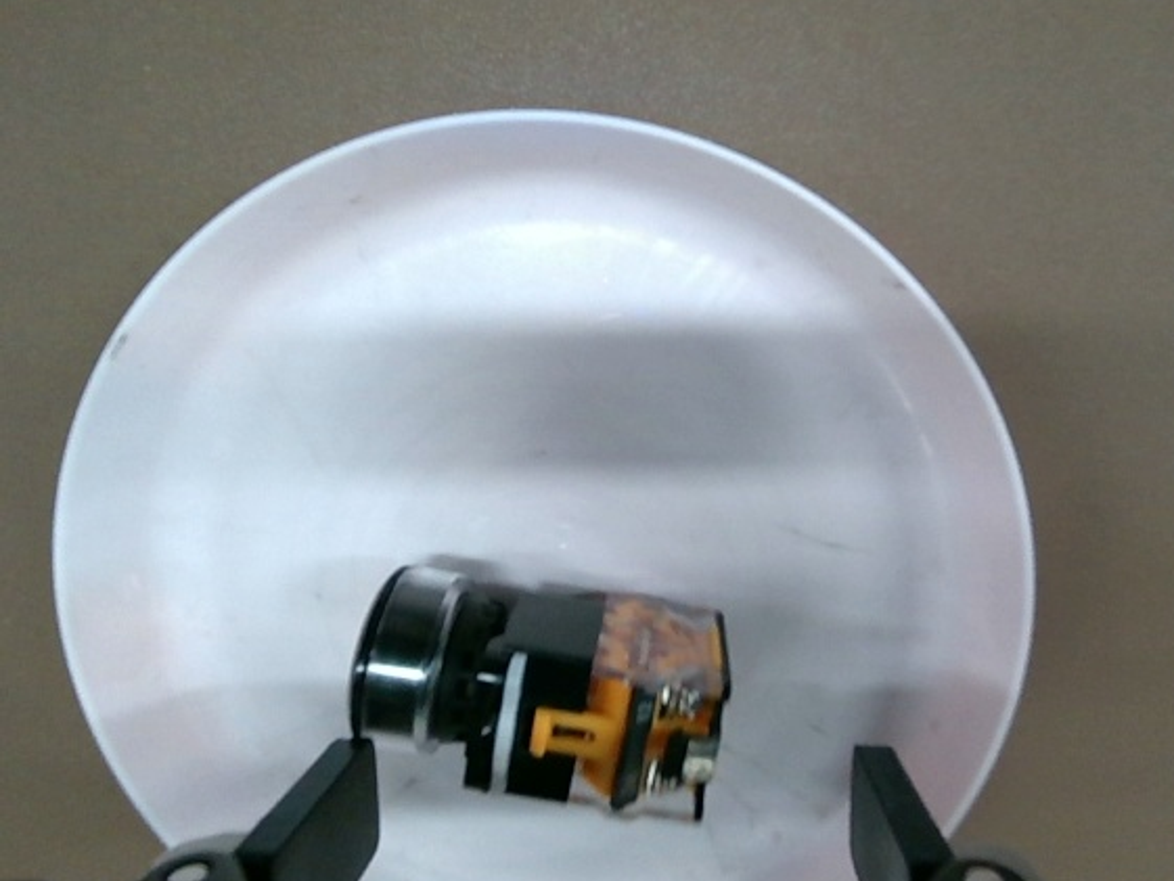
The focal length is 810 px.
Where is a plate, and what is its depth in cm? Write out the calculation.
Position in the image: (545, 386)
Endpoints: (53, 539), (1032, 539)
Size in the image = 1032 - 53 = 979 px
Actual size ~ 18.1 cm
Depth = focal length * actual size / size in the image = 810 * 18.1 / 979 = 15.0 cm
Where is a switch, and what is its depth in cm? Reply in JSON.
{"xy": [566, 689], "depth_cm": 14.0}
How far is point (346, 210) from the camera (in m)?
0.145
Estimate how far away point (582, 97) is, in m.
0.151
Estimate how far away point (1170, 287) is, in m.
0.160
